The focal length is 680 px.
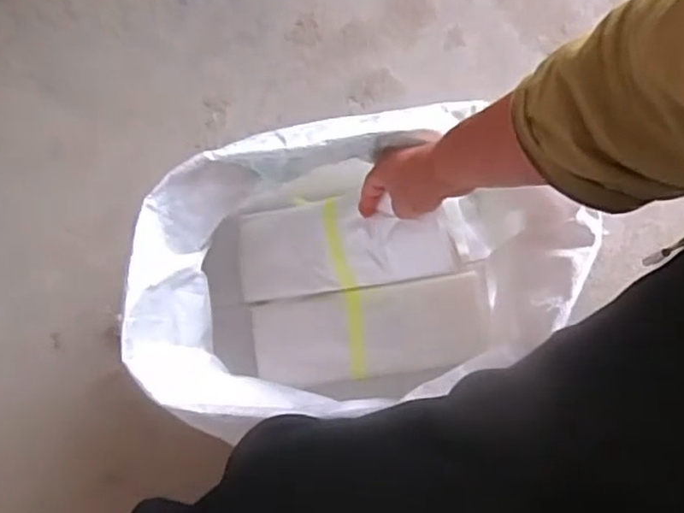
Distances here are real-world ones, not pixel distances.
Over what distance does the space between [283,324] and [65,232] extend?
1.006ft

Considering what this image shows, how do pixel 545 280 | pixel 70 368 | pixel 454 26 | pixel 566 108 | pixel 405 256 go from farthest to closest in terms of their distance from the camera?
pixel 454 26, pixel 70 368, pixel 405 256, pixel 545 280, pixel 566 108

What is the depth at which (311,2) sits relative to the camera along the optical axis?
913 millimetres

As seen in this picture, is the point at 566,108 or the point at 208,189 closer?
the point at 566,108

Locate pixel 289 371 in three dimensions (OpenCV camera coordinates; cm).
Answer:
(-6.0, 13.2, 77.9)

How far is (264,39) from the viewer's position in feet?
2.943

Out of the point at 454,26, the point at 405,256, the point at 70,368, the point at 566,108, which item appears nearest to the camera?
the point at 566,108

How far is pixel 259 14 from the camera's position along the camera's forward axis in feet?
2.973

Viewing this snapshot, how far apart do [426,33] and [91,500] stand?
706 mm

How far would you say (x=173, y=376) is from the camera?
0.565 metres

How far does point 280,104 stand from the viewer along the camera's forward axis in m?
0.861

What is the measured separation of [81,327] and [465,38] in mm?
612

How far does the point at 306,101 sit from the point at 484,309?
344mm

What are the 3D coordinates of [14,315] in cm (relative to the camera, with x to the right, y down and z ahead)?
(-39.8, 7.2, 82.7)

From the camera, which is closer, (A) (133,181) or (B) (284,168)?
(B) (284,168)

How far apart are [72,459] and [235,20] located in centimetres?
58.5

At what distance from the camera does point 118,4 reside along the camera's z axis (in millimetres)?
908

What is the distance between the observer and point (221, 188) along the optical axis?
0.622 m

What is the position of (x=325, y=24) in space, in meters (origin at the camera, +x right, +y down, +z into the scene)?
(-0.022, -0.310, 0.908)

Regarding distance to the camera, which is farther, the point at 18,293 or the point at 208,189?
the point at 18,293

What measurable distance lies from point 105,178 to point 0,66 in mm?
210

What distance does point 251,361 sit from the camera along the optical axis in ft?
2.526

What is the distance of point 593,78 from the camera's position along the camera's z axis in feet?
1.299
